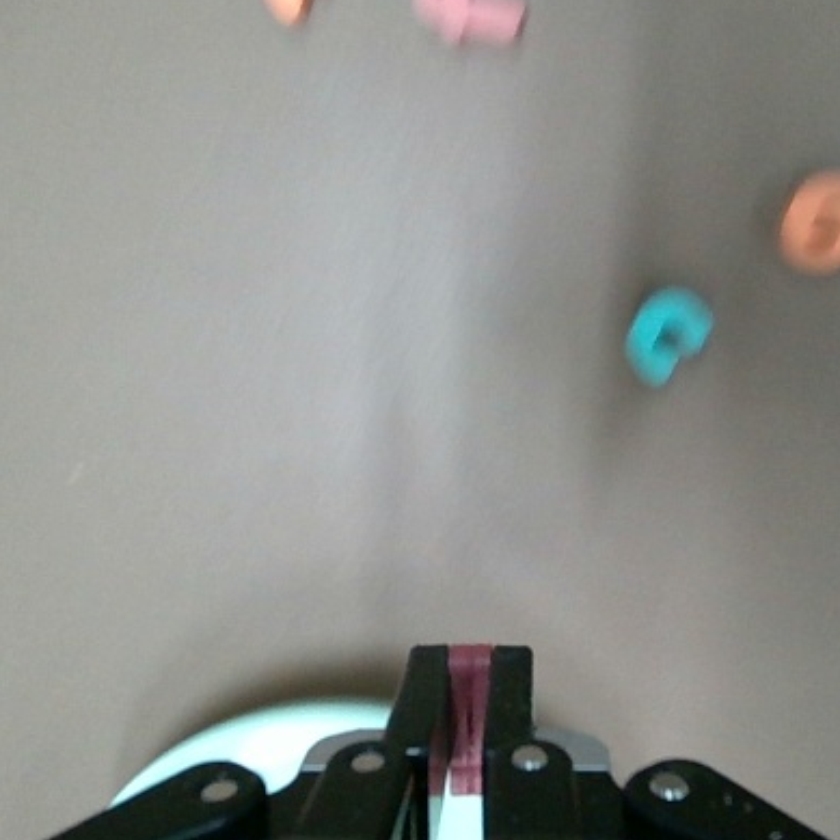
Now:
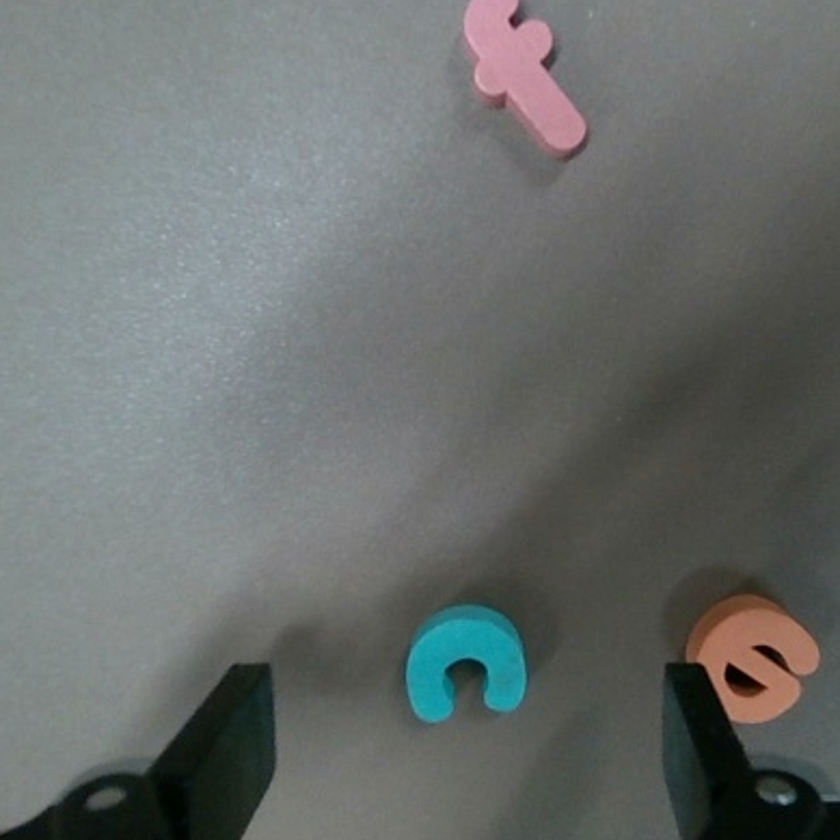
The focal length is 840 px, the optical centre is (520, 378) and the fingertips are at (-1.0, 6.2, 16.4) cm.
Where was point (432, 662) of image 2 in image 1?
[644, 344]
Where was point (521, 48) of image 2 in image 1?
out of view
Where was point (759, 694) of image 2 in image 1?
out of view
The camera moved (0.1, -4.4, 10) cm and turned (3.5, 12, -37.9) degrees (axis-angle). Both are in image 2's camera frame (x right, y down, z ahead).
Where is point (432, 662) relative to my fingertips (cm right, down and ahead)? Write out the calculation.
In image 1: (644, 344)
Lens distortion: small
Corrected for the turn = (644, 344) rotated by (-3.5, -12, 37.9) degrees = (458, 419)
Parallax in y = 419 - 662 = -243 px
Pixels from centre = 419 - 378 = 41 px
Depth = (focal length * move down - pixels from centre * move ahead) / parallax = (840 * (-4.4) - 41 * 10) / (-243) = (-3696 - 410) / (-243) = -4106 / (-243) = 16.9 cm
Right of the camera = (x - centre x) * depth / focal length = (432 - 520) * 16.9 / 840 = -1.8 cm
Down from the camera = (y - centre y) * depth / focal length = (662 - 378) * 16.9 / 840 = 5.7 cm
From the fingertips = (right, down, depth) - fingertips = (-1.8, 5.7, 16.9) - (-1.0, 6.2, 16.4) = (-0.8, -0.5, 0.5) cm
Between the fingers? maybe
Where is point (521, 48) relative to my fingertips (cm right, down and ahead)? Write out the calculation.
In image 1: out of view, so can't triangulate
Estimated depth ~ 15.5 cm
Right of the camera = (x - centre x) * depth / focal length = (521 - 520) * 15.5 / 840 = 0.0 cm
Down from the camera = (y - centre y) * depth / focal length = (48 - 378) * 15.5 / 840 = -6.1 cm
From the fingertips = (right, down, depth) - fingertips = (0.0, -6.1, 15.5) - (-1.0, 6.2, 16.4) = (1.0, -12.3, -0.9) cm
Between the fingers? no
